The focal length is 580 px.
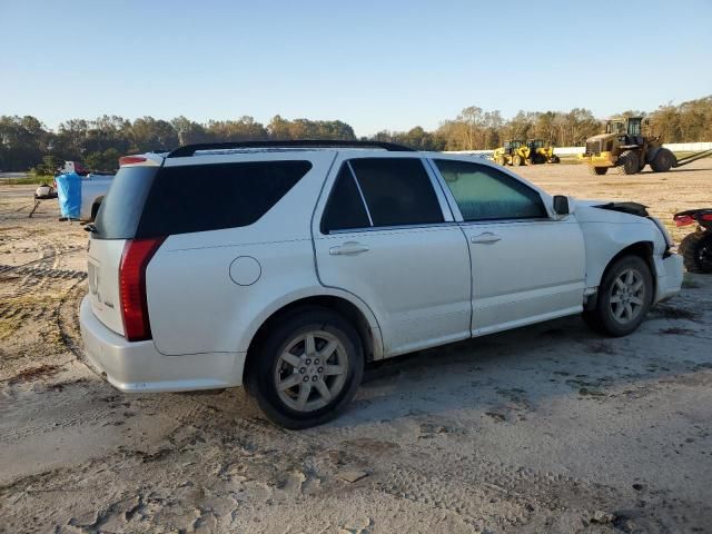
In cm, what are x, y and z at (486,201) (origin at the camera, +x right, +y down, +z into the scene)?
(100, -50, 448)

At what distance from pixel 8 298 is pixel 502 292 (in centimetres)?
619

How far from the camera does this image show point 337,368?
3693 millimetres

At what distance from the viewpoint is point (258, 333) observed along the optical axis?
3488 mm

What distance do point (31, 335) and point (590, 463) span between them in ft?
16.9

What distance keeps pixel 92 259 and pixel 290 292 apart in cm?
135

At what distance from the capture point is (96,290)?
3.72 metres

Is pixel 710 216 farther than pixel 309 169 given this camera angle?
Yes

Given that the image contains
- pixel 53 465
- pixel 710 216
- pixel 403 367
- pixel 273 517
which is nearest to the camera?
pixel 273 517

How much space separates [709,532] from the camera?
2.52m

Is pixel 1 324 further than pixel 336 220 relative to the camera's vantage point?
Yes

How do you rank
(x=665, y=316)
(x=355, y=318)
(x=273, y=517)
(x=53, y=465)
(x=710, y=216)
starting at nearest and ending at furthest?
(x=273, y=517) < (x=53, y=465) < (x=355, y=318) < (x=665, y=316) < (x=710, y=216)

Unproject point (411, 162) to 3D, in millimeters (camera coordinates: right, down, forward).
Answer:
(397, -749, 4199)

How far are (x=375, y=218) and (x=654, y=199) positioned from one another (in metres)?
15.4

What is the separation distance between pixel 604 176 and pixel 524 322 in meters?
28.3

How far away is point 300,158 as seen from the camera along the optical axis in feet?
12.3

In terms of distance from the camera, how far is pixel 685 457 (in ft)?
10.2

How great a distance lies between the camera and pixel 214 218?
11.1ft

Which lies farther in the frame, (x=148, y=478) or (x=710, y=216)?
(x=710, y=216)

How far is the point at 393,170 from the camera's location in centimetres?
409

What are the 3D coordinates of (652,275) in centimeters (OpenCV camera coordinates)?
(273, 8, 537)

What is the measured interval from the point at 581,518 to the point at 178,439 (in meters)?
2.27

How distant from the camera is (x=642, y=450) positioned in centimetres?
322
